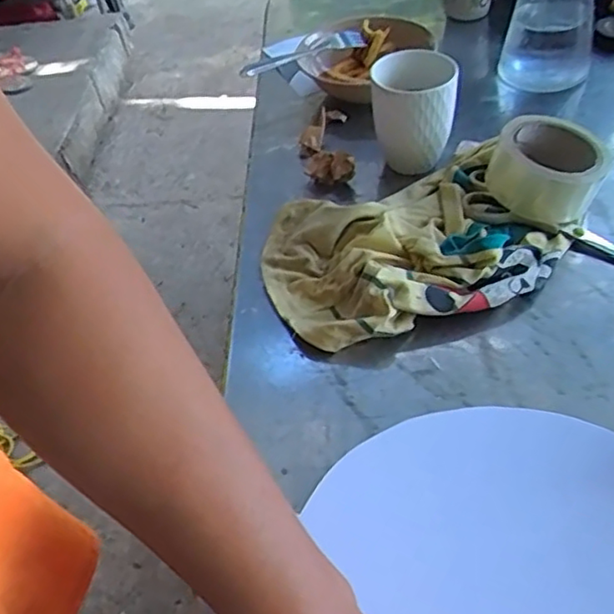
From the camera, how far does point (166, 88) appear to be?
7.918 ft

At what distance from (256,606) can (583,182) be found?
0.46 meters

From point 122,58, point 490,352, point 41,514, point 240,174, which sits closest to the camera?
point 490,352

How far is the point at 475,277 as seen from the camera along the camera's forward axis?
1.756 feet

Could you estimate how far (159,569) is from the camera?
1.19 meters

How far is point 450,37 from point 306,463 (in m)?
0.80

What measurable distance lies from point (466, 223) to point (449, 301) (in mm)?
108

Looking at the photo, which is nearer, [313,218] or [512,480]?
[512,480]

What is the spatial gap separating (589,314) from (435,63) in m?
0.29

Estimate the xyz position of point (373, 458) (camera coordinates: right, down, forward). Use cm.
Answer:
(5.0, 11.3, 48.0)

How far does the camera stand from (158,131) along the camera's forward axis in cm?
233.6

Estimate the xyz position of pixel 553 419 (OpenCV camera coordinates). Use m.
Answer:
(0.172, 0.078, 0.448)

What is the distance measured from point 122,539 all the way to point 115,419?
3.562 feet

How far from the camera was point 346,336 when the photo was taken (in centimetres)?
51.7

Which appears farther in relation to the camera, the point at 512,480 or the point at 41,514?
the point at 41,514

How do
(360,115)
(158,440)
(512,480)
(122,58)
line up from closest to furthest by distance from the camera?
(158,440)
(512,480)
(360,115)
(122,58)

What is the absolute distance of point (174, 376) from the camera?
0.957 ft

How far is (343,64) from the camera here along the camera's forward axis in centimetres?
80.6

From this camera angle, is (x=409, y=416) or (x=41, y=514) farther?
(x=41, y=514)

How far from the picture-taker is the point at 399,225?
589 mm

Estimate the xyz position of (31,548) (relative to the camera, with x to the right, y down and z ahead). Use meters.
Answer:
(-0.246, 0.215, 0.571)

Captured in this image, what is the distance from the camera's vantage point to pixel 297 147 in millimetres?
736

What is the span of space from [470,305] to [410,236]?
8.7 cm
